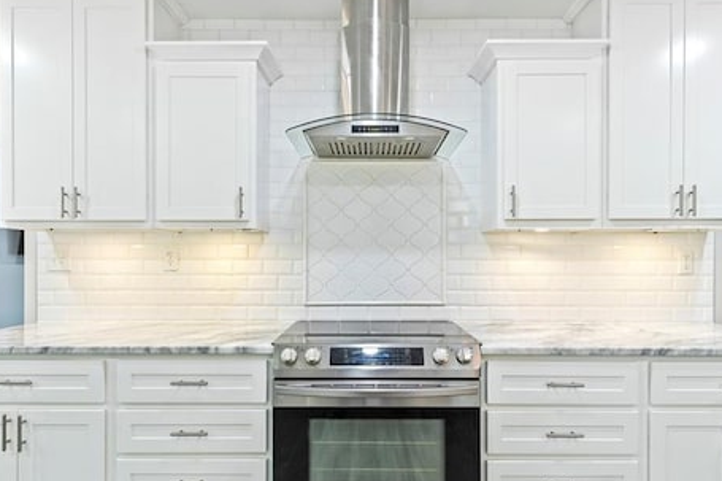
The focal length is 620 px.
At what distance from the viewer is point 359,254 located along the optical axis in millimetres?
3183

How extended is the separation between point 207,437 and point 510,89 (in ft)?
6.47

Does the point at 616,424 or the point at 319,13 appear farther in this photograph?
the point at 319,13

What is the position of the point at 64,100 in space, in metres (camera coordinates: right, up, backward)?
(-1.32, 0.62, -2.79)

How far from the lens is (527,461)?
2.35m

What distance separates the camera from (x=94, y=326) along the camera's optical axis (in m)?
3.04

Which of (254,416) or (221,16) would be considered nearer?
(254,416)

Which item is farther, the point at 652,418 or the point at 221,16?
the point at 221,16

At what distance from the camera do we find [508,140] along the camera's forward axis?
2.84 meters

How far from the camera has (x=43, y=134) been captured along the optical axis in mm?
2789

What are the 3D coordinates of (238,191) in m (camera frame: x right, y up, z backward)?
(-0.55, 0.22, -2.80)

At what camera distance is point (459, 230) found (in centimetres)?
319

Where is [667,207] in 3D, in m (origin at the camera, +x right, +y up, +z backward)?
(1.36, 0.15, -2.78)

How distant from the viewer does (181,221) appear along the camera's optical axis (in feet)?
9.25

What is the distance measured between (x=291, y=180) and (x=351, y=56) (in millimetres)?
693

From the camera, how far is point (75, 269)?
318 centimetres

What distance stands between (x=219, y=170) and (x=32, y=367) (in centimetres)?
111

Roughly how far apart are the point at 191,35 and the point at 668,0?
7.53 feet

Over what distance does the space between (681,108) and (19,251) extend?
5617 millimetres

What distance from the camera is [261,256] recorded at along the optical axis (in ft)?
10.5

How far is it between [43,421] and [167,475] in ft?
1.70
